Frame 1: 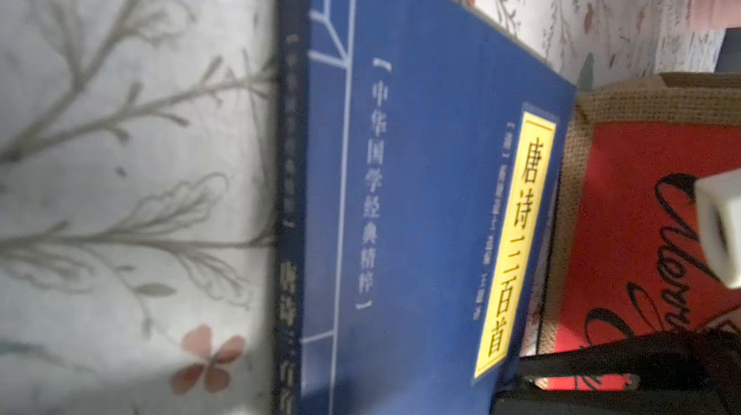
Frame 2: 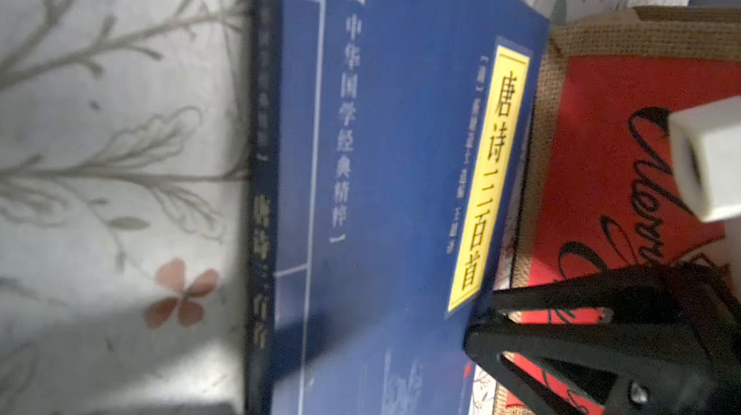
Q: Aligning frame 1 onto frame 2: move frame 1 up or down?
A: up
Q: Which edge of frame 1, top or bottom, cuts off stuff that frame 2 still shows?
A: bottom
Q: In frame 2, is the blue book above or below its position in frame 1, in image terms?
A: above
